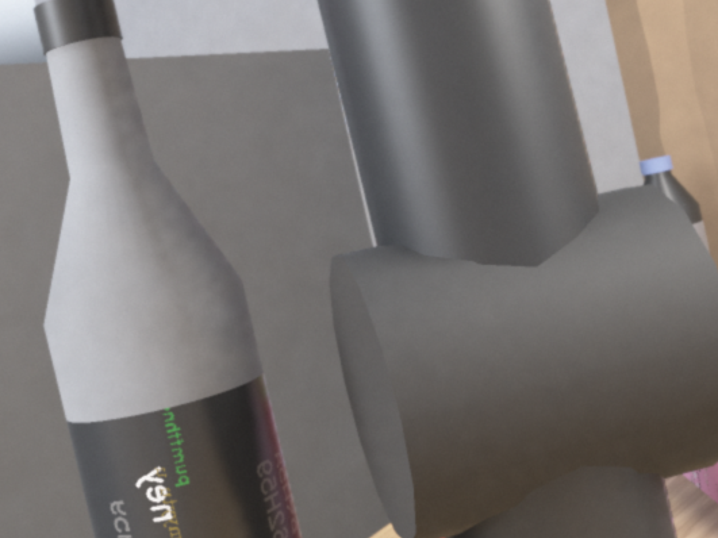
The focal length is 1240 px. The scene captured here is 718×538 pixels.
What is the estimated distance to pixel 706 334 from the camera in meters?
0.39

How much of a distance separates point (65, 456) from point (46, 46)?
636 mm

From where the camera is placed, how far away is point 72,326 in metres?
0.43

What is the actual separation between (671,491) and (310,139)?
2.577 ft

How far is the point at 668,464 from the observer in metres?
0.41

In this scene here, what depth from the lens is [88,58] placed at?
17.52 inches

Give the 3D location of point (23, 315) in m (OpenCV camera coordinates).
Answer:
(-0.275, 0.038, 1.008)

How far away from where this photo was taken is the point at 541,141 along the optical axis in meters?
0.40

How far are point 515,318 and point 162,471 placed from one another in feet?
0.45

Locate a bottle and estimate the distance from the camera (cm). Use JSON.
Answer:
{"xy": [164, 388], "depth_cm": 43.0}

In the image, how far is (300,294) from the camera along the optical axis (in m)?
1.35

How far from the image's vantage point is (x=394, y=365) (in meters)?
0.37

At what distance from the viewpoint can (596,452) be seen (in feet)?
1.28

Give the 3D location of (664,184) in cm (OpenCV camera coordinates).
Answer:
(29.4, -8.2, 121.5)
